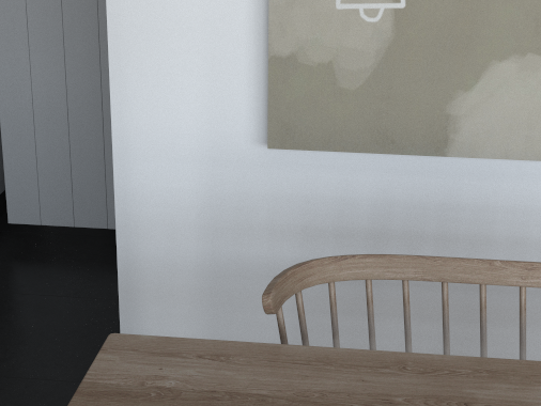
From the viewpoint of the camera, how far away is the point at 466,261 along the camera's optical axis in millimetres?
1947

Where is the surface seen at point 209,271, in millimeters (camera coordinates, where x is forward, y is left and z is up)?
(2883, 185, -207)

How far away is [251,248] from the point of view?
2836 millimetres

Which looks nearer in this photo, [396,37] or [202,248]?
[396,37]

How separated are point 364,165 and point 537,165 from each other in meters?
0.48

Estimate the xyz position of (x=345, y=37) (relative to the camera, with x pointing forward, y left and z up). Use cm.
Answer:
(251, -20, 44)

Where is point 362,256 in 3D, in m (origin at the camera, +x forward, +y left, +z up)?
(1.96, -0.19, -0.11)

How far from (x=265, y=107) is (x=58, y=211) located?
6.01 feet

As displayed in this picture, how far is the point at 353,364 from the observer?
1681 mm

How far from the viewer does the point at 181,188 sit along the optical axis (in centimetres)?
280

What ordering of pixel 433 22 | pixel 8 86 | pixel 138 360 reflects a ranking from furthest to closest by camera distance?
pixel 8 86 > pixel 433 22 > pixel 138 360

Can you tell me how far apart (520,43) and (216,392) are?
4.44 feet

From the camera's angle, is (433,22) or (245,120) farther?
(245,120)

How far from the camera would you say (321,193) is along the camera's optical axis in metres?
2.75

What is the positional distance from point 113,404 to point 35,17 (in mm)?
2692

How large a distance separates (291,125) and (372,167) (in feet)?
0.89

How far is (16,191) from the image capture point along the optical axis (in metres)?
4.22

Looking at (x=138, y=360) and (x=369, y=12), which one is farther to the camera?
(x=369, y=12)

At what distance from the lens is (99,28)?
3897 mm

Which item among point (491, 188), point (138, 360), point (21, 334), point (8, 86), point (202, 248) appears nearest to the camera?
point (138, 360)

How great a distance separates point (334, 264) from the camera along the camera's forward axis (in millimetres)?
1952

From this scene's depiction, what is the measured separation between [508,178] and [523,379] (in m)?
1.11

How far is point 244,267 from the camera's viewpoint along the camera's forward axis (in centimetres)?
286
